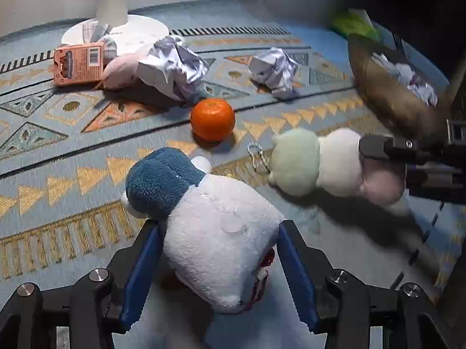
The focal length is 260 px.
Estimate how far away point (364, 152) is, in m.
0.167
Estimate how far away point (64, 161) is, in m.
0.187
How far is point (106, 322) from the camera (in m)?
0.061
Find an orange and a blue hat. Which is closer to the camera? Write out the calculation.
Orange: at (213, 118), depth ≈ 21.4 cm
Blue hat: at (163, 183), depth ≈ 11.6 cm
Comparison: 11.6 < 21.4
Answer: blue hat
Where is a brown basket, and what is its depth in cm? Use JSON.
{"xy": [393, 87], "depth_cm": 27.0}
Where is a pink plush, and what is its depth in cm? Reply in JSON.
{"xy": [121, 70], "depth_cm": 22.3}
